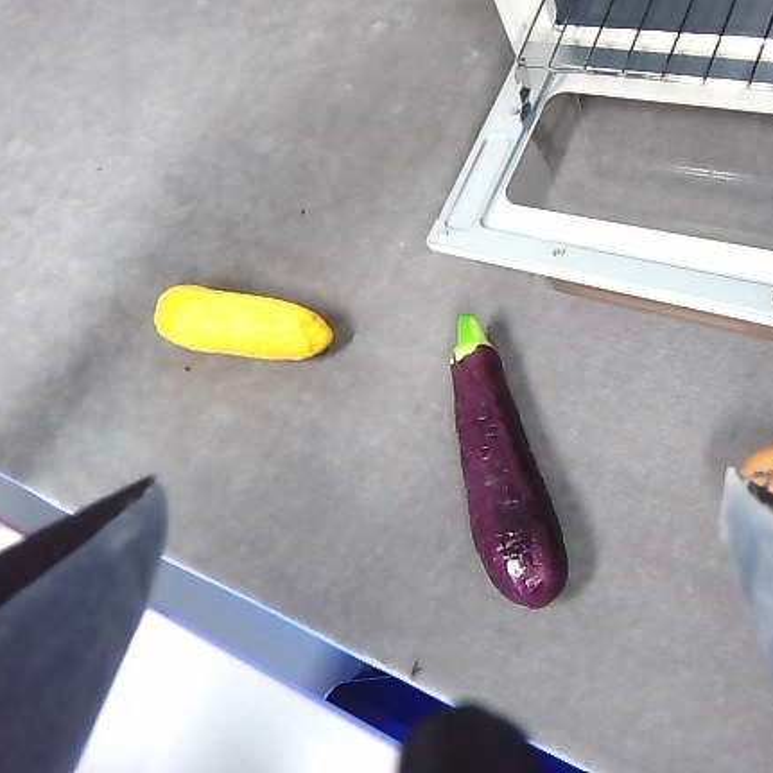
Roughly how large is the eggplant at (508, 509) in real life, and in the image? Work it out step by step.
Physical size ≈ 15.8 cm
Edges: (454, 346), (541, 607)
Size in pixels = √((541 - 454)² + (607 - 346)²) = 275 px
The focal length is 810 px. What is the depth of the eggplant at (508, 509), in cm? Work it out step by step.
Distance from the camera = focal length × physical size / size in pixels = 810 × 15.8 / 275 = 46.5 cm
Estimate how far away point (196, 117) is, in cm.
67.1
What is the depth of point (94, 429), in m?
0.57
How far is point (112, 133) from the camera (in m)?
0.70
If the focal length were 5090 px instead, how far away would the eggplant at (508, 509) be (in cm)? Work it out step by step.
Distance from the camera = focal length × physical size / size in pixels = 5090 × 15.8 / 275 = 292.4 cm
